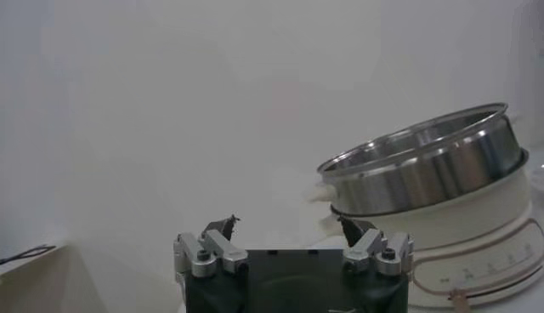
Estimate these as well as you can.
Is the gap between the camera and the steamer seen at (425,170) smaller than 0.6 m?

yes

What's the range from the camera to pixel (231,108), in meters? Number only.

0.730

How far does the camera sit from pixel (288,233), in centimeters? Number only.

75.6

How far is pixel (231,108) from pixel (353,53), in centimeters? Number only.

36.1

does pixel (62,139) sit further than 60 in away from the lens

no

